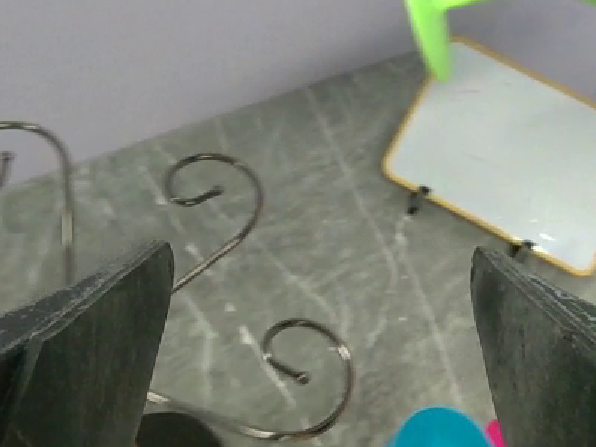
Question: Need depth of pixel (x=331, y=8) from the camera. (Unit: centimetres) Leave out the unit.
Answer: 74.2

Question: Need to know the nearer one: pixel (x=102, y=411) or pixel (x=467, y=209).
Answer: pixel (x=102, y=411)

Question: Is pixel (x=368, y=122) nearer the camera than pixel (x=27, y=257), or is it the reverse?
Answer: pixel (x=27, y=257)

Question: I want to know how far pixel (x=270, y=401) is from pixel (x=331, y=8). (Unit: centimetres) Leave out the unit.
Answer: 48.2

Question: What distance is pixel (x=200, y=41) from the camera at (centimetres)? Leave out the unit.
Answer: 66.1

